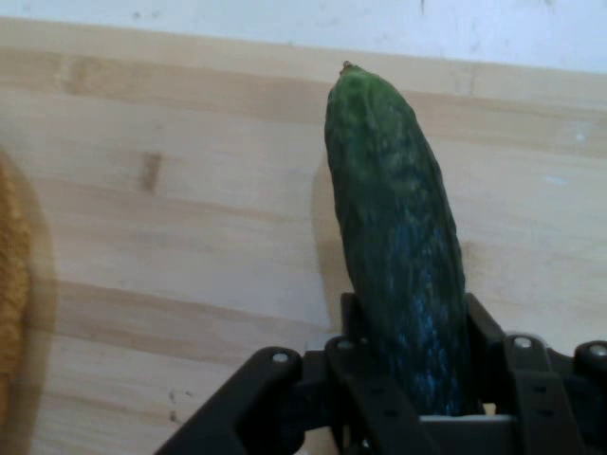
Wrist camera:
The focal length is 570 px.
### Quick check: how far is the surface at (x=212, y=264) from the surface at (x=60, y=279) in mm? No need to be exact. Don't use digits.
Seventy-three millimetres.

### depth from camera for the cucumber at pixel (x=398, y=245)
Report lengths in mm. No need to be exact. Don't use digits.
One hundred fifty-three millimetres.

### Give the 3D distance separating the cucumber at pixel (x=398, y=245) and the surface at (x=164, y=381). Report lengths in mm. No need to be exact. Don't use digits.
One hundred forty-four millimetres.

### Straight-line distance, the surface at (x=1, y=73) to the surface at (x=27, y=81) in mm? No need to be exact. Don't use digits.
Seventeen millimetres.

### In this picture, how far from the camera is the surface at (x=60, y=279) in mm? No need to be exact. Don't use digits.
Two hundred seventy-two millimetres.

